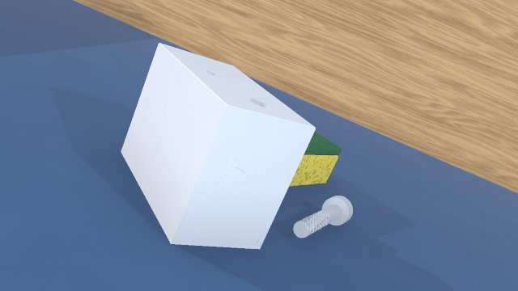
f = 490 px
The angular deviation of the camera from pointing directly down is 74°.
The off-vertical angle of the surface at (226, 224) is 0°.
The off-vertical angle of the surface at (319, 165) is 0°.
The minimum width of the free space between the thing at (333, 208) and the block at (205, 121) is 26 mm.
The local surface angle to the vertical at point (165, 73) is 0°.
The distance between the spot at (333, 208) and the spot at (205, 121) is 131 mm.
